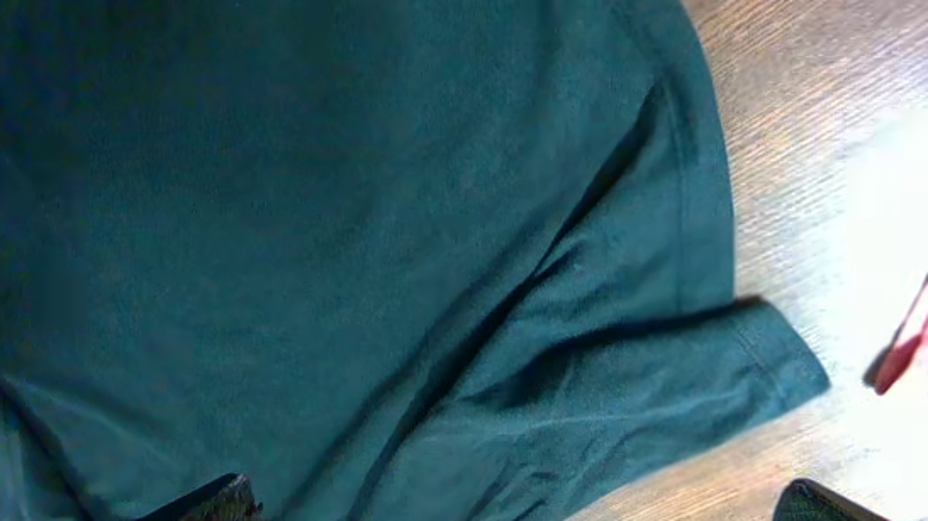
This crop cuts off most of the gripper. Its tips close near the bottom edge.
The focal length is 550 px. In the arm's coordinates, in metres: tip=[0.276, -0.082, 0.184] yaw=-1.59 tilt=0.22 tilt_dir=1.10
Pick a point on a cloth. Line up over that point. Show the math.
Cloth: at (357, 212)
Where the gripper would land: (594, 249)
Offset right in the picture ≈ -0.127 m
Offset up in the picture ≈ 0.013 m
Picture right, in the arm's axes = (cos(yaw), sin(yaw)) = (cos(-1.59), sin(-1.59)) = (-0.019, -1.000)
Picture up, in the arm's axes = (-sin(yaw), cos(yaw)) = (1.000, -0.019)
Move = offset right × picture right + offset up × picture up = -0.127 × (-0.019, -1.000) + 0.013 × (1.000, -0.019) = (0.015, 0.127) m
New position = tip + move = (0.276, -0.082) + (0.015, 0.127) = (0.291, 0.045) m
Distance to move = √(0.015² + 0.127²) = 0.128 m
Lined up before moving (within 0.02 m)? 0.128 ≥ 0.02, so no
